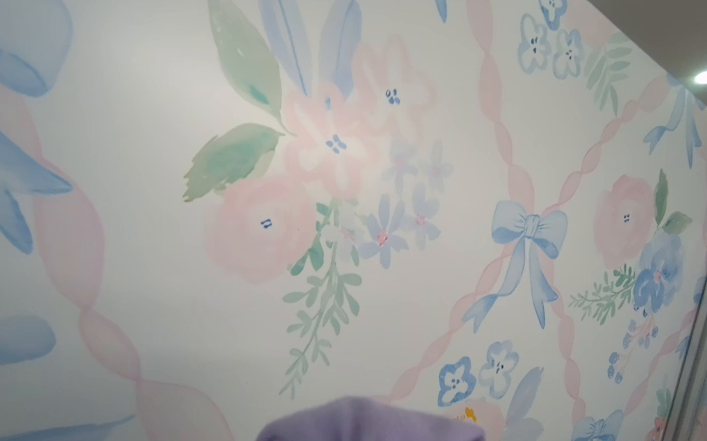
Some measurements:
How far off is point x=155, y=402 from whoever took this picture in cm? 28.1
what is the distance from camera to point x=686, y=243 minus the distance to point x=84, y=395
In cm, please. 38.3
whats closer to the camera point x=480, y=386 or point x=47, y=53 point x=47, y=53
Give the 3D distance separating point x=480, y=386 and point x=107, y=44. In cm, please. 49.1
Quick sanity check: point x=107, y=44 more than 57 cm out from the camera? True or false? false
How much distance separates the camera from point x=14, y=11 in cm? 22.2
